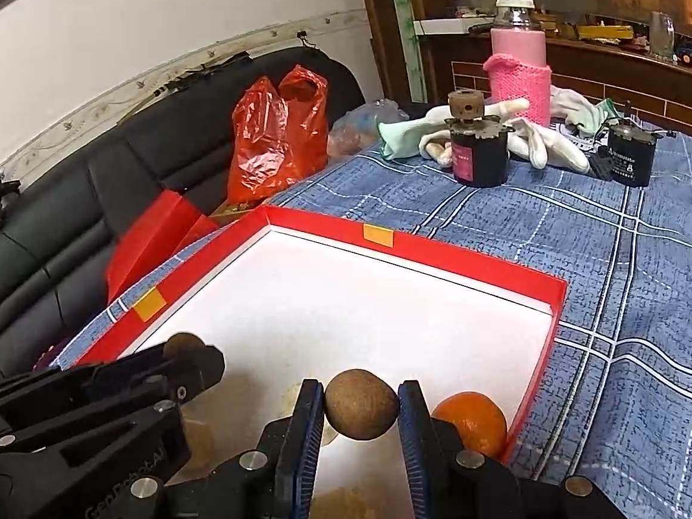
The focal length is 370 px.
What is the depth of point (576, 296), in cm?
21.1
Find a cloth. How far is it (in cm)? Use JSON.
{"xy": [644, 320], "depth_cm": 18.0}
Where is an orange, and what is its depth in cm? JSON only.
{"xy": [475, 414], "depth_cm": 13.6}
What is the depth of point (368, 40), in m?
1.51
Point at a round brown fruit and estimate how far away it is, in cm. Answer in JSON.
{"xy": [359, 401], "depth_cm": 10.9}
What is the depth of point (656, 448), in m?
0.13
